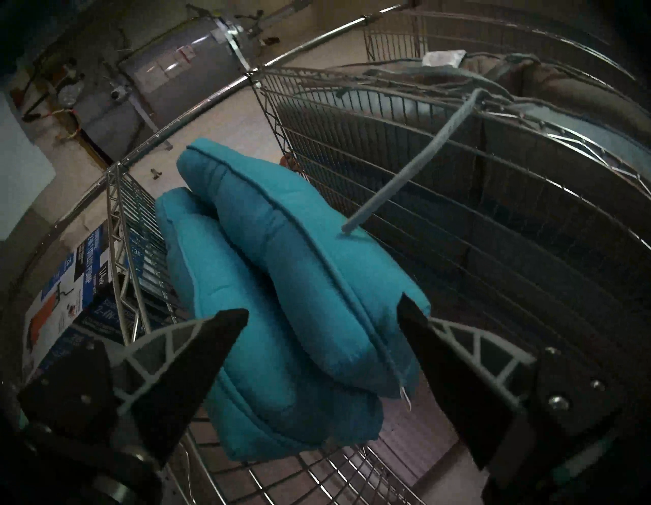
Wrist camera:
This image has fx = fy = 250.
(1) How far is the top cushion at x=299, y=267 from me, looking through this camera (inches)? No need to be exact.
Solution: Maybe 7in.
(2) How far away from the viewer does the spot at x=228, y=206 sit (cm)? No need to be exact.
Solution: Somewhere near 27cm.
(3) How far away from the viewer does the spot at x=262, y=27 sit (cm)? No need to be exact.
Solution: Roughly 189cm from the viewpoint.
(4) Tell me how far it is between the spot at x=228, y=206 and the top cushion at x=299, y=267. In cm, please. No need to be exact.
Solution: Around 15cm, point to point.
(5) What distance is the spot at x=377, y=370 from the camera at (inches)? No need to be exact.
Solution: Around 6in.
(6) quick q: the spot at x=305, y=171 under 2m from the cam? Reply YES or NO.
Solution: YES.
